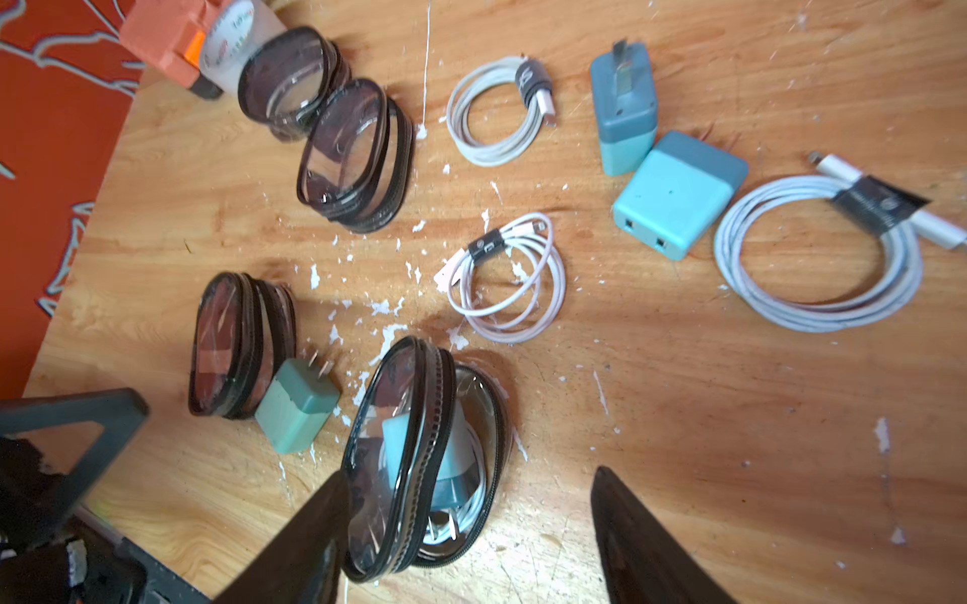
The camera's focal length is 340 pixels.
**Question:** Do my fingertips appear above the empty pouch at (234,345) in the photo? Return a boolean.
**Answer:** false

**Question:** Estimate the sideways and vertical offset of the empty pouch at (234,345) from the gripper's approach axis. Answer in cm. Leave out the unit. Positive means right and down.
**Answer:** [-16.4, 4.4]

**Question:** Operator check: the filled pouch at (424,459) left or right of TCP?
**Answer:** left

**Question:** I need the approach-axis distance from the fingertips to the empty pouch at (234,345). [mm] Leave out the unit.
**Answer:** 128

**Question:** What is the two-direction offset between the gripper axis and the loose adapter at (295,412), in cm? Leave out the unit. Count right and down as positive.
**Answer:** [-11.6, 7.4]

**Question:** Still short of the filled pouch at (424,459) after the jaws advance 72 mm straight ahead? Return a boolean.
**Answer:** false

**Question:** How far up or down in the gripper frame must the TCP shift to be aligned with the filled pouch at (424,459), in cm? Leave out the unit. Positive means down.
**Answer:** 3.0

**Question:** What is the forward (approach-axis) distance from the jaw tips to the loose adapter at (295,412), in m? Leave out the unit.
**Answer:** 0.100

